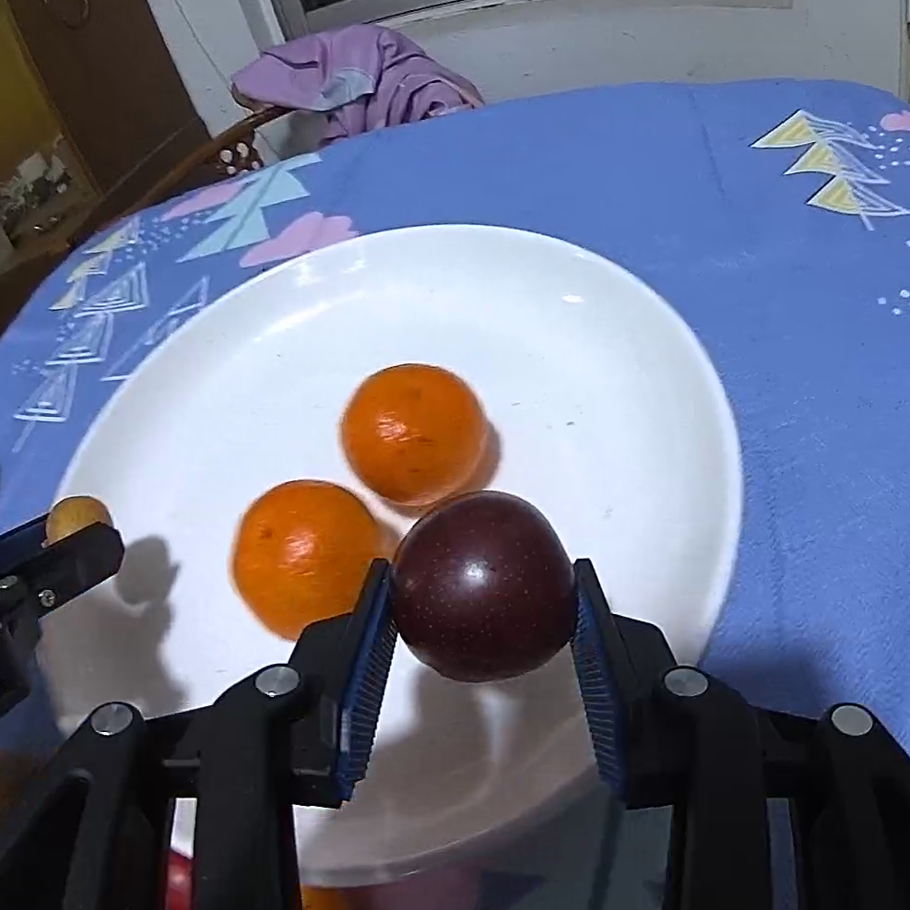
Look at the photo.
Operator: If paper is unrolled rightward across the image from beyond both, which of the mandarins at 306,555 or the dark purple round fruit at 483,587 vanishes under it first?
Robot: the mandarins
Operator: To put the mandarins at 306,555 on the opposite side of the dark purple round fruit at 483,587 in the camera's view, should it be moved left or right?
Robot: right
